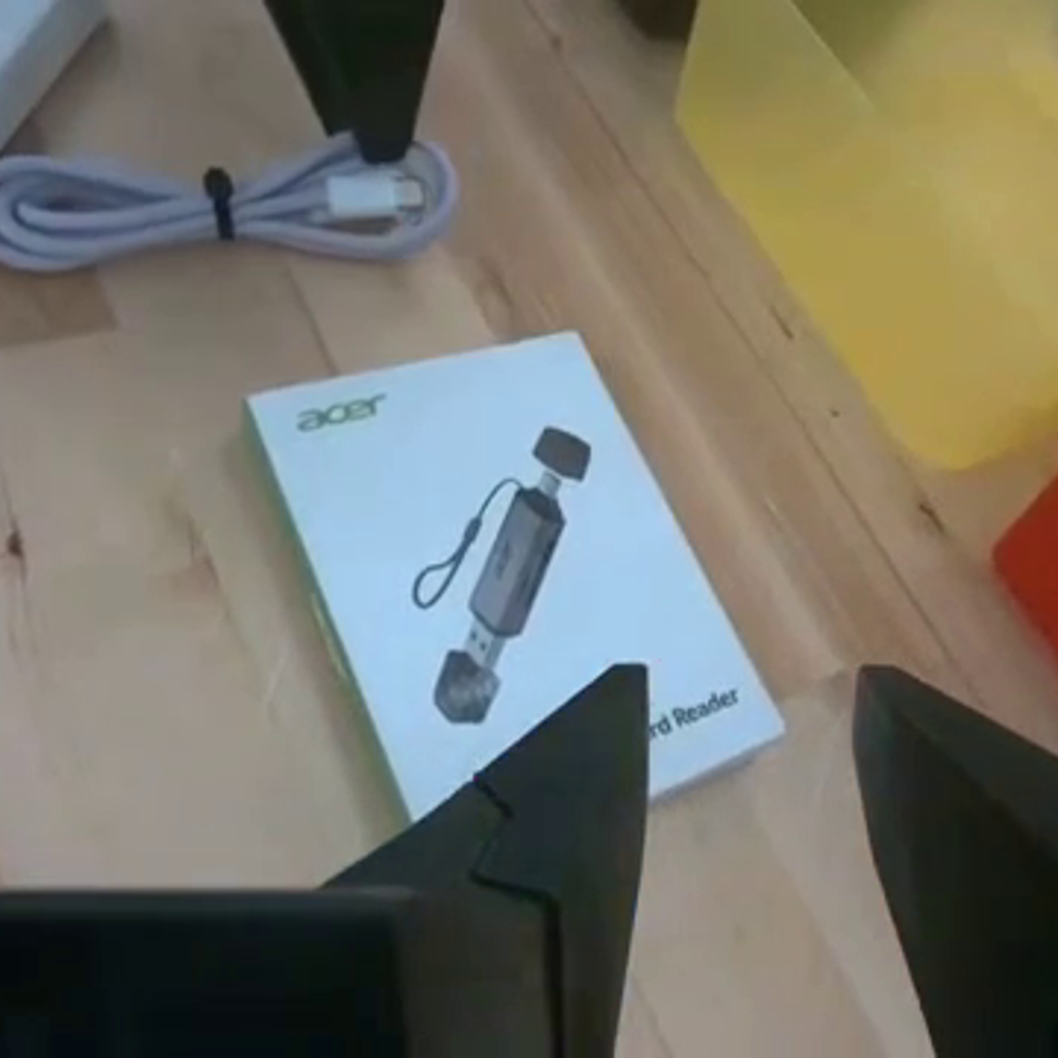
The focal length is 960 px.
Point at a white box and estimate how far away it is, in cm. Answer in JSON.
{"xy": [574, 598], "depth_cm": 21.1}
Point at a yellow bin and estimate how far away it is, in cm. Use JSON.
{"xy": [1050, 186], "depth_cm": 40.6}
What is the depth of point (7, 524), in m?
0.194
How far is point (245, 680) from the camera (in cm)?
19.6
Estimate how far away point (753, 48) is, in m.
0.288
